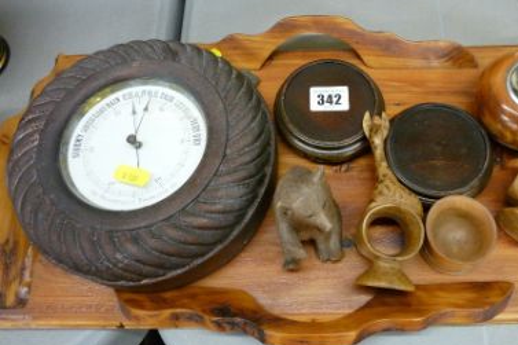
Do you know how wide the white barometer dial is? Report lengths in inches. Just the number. 5.0
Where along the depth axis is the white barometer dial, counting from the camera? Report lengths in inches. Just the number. 26.6
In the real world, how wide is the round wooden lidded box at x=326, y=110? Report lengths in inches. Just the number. 3.7
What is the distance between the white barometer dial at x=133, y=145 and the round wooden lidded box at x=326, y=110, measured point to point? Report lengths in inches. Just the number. 7.2
